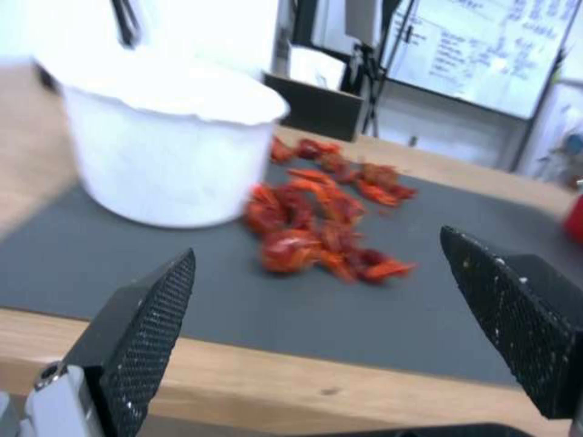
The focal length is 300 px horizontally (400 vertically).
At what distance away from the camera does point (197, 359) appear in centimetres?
18.8

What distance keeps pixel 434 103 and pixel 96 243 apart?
299.6 cm

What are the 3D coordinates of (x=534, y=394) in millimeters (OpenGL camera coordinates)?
(63, -34, -76)

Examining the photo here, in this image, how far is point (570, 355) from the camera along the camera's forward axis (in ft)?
0.21

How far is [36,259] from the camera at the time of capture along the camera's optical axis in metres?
0.22

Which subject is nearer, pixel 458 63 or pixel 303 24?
pixel 303 24

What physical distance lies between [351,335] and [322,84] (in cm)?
56.3

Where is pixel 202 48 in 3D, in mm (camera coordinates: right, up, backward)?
(-211, 310, -702)

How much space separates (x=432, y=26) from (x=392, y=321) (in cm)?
261.3

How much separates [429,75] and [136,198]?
269.7 cm

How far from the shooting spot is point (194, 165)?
0.26 metres

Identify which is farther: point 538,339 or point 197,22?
point 197,22

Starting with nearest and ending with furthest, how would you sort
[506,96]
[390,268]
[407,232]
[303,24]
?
[390,268]
[407,232]
[303,24]
[506,96]

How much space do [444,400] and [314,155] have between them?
374 millimetres

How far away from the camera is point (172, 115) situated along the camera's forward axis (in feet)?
0.75

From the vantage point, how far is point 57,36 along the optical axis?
0.71m

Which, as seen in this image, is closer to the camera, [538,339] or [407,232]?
[538,339]

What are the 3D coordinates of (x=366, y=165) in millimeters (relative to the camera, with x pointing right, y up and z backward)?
(120, 65, -467)

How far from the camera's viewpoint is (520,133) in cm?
282.2

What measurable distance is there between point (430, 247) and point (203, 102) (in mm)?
341

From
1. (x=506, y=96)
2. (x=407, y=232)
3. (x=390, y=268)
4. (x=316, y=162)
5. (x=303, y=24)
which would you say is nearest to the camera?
(x=390, y=268)

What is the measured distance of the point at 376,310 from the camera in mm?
256

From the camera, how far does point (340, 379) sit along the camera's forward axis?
0.648 feet
